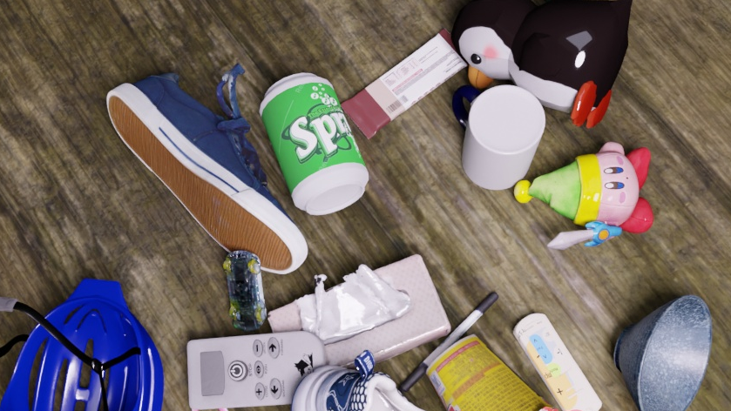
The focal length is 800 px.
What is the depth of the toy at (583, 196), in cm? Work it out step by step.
Edges: (516, 200), (648, 201)
Actual size across the view ≈ 14.3 cm
Size in the image = sqrt((648 - 516)^2 + (201 - 200)^2) = 132 px
Depth = focal length * actual size / size in the image = 800 * 14.3 / 132 = 86.7 cm
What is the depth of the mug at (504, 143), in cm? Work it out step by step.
Edges: (498, 84), (498, 190)
Actual size across the view ≈ 11.5 cm
Size in the image = 190 - 84 = 106 px
Depth = focal length * actual size / size in the image = 800 * 11.5 / 106 = 86.8 cm
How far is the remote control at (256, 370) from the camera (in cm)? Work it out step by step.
Edges: (187, 372), (325, 361)
Actual size across the view ≈ 14.4 cm
Size in the image = sqrt((325 - 187)^2 + (372 - 361)^2) = 138 px
Depth = focal length * actual size / size in the image = 800 * 14.4 / 138 = 83.5 cm
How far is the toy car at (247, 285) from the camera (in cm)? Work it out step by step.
Edges: (239, 249), (251, 331)
Actual size across the view ≈ 9.0 cm
Size in the image = sqrt((251 - 239)^2 + (331 - 249)^2) = 83 px
Depth = focal length * actual size / size in the image = 800 * 9.0 / 83 = 86.7 cm
